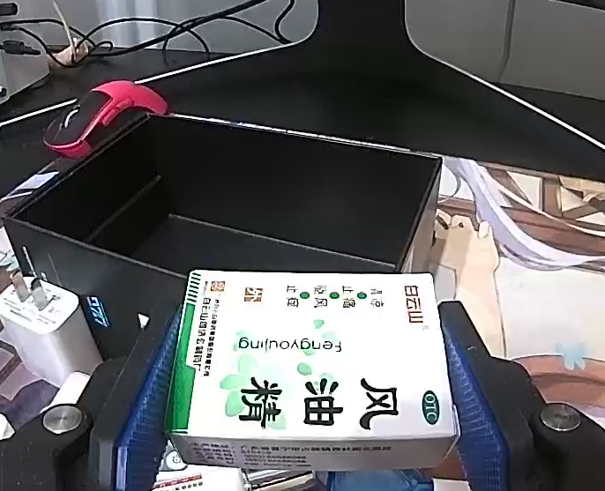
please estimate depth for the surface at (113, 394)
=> 8.7 cm
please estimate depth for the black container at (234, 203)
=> 31.5 cm
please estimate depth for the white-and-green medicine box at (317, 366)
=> 10.4 cm
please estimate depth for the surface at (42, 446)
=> 7.3 cm
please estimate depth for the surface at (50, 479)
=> 6.7 cm
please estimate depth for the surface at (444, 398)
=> 9.8 cm
